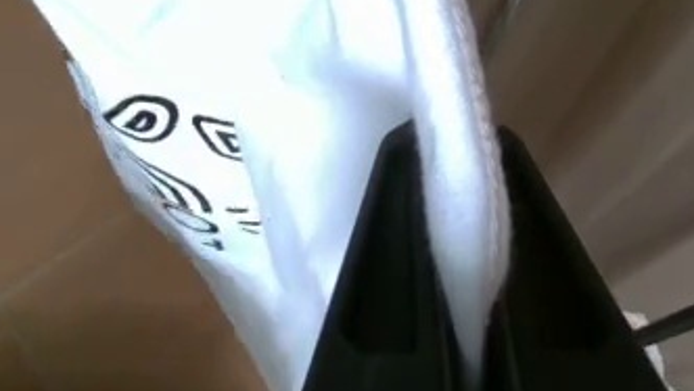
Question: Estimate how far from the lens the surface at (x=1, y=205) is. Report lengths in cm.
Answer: 115.0 cm

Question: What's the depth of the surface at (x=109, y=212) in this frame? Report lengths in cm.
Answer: 116.2 cm

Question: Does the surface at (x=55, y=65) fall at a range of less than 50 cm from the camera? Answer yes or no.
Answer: no

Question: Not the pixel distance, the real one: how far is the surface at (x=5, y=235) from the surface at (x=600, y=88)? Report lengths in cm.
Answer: 96.7 cm

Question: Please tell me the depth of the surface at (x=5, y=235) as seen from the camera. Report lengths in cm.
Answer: 113.3 cm

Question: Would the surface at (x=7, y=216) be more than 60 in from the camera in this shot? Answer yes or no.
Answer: no

